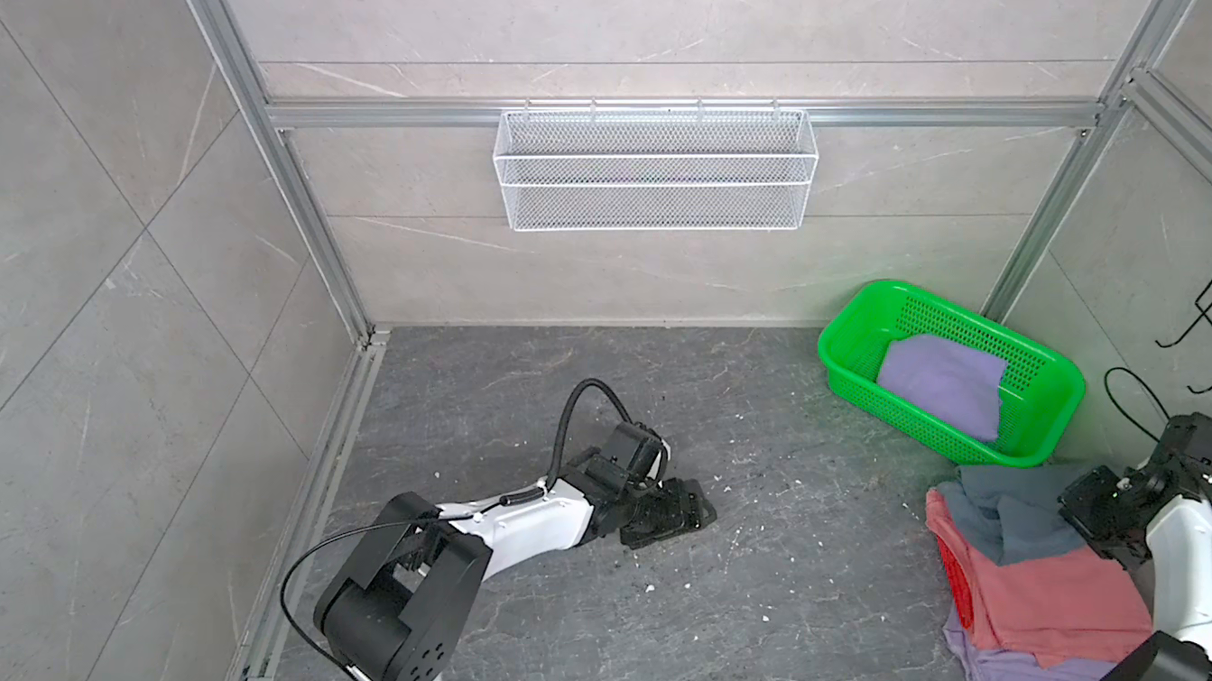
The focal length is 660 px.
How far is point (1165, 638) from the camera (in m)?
0.427
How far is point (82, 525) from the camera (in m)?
0.662
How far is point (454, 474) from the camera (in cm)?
102.9
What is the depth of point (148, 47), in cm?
73.4
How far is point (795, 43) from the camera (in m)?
0.871
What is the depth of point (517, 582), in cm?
92.0
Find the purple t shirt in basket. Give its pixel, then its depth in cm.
(956, 388), 110.7 cm
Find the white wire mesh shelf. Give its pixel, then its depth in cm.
(549, 163), 92.0 cm
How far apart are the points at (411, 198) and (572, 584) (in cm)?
65.3
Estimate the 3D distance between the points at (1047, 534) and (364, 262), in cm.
111.1
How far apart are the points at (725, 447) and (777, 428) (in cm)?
9.7
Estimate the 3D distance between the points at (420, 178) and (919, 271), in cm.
86.3
